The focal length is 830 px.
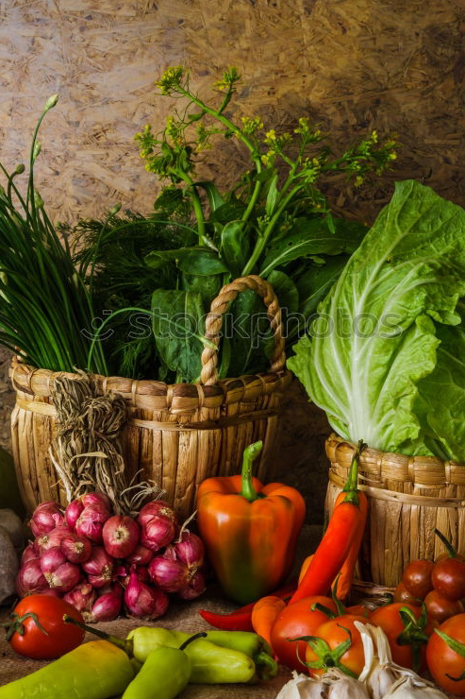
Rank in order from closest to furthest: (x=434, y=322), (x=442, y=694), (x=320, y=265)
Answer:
1. (x=442, y=694)
2. (x=434, y=322)
3. (x=320, y=265)

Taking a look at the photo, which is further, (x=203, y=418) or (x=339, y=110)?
(x=339, y=110)

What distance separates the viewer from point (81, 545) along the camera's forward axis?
215cm

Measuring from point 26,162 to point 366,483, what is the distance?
173cm

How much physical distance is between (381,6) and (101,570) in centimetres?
208

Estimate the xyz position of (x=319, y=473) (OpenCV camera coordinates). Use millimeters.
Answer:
(324, 462, 3109)

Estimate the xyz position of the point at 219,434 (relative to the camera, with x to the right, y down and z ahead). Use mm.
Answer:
(-38, 242, 2396)

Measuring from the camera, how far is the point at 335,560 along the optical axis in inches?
81.4

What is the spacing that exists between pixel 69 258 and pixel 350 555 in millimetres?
1207

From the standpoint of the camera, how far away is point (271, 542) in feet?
7.45

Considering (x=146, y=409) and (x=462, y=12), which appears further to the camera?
(x=462, y=12)

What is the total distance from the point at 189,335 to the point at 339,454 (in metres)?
0.54

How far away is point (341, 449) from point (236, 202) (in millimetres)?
863

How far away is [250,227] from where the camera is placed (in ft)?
8.14

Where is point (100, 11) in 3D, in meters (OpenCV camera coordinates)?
(-0.47, -1.19, 2.92)

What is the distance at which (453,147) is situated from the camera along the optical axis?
9.60 ft

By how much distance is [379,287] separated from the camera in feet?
7.02

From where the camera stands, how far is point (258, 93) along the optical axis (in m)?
2.95

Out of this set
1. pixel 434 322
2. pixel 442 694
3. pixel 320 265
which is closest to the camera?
pixel 442 694

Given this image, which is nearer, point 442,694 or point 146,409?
point 442,694

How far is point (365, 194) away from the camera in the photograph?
2968mm

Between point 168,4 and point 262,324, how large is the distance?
4.17 feet

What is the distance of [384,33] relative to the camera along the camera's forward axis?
2882 mm
